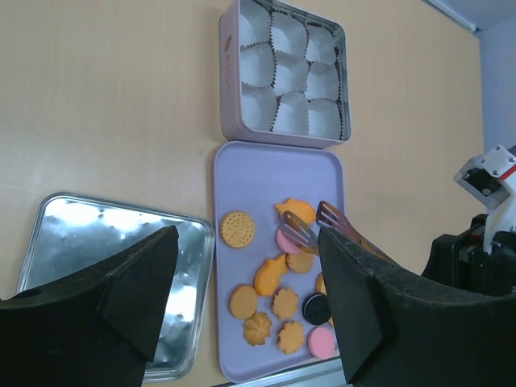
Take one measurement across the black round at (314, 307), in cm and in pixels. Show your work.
True span ≈ 4.4 cm
Endpoints: (312, 295), (319, 324)
Apparent span = √((319 − 312)² + (324 − 295)²) = 30 px
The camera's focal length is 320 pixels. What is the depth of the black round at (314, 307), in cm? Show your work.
Depth = focal length × true span / apparent span = 320 × 4.4 / 30 = 46.9 cm
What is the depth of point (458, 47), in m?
0.767
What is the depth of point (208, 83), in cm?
42.0
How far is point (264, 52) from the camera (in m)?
0.424
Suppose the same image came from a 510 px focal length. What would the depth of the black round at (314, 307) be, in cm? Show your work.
Depth = focal length × true span / apparent span = 510 × 4.4 / 30 = 74.8 cm
